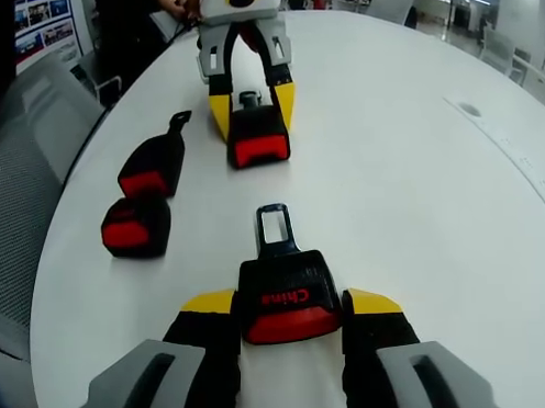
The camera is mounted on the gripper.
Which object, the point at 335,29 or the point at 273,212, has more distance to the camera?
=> The point at 335,29.
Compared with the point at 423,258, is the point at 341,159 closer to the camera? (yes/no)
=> No.
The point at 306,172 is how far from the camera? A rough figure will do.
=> Around 191 millimeters.
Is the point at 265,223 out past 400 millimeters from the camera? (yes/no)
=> No.
